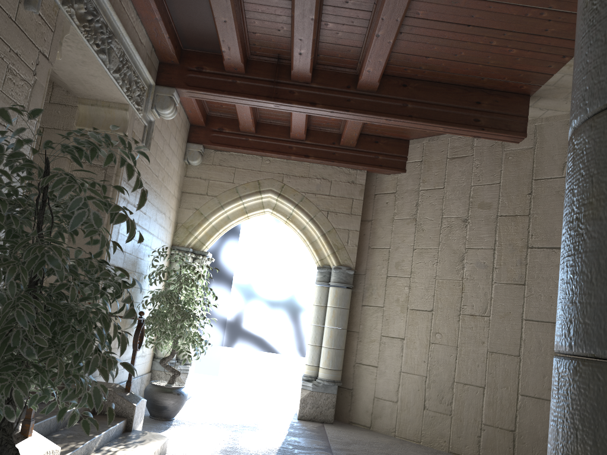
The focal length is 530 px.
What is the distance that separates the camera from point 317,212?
615cm

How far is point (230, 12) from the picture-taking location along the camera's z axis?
372 centimetres

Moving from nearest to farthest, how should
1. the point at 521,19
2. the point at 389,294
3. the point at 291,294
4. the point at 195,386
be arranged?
the point at 521,19
the point at 389,294
the point at 195,386
the point at 291,294

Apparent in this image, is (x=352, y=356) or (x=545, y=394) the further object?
(x=352, y=356)

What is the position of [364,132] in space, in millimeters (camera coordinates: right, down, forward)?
(714, -1392, 6112)

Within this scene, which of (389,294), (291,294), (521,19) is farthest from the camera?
(291,294)

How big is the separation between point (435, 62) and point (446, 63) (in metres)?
0.08

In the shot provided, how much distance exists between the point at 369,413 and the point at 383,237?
2000mm

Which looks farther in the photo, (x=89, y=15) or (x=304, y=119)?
(x=304, y=119)

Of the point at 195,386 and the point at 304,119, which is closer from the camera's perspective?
the point at 304,119

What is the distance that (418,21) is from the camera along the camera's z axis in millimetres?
3837

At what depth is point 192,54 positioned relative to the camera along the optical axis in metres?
4.65

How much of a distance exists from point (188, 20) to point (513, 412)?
4405 millimetres

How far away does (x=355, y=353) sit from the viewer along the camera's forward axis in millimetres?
6108

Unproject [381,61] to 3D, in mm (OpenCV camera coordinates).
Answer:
(611, -1494, 4113)

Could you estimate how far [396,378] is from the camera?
5.68m

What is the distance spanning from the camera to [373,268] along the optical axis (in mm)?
6161

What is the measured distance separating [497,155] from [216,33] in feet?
9.87

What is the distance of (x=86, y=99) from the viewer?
13.3 feet

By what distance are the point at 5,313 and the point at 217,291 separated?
254 inches

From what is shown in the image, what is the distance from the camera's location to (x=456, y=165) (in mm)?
5670

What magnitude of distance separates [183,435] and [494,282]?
10.6 feet

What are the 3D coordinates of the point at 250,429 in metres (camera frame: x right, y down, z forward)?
(-0.50, 1.69, 5.00)
